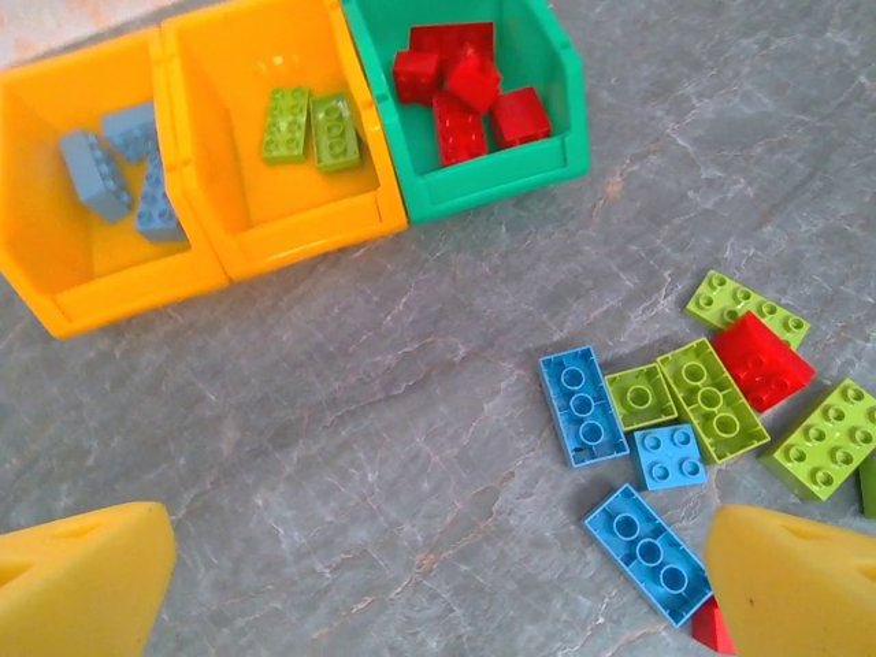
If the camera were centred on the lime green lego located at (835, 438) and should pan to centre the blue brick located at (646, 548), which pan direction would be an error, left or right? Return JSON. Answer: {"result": "right"}
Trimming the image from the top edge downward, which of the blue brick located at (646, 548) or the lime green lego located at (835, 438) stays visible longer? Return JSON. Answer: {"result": "the blue brick"}
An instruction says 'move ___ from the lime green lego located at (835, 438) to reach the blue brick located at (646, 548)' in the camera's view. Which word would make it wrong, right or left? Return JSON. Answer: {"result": "right"}
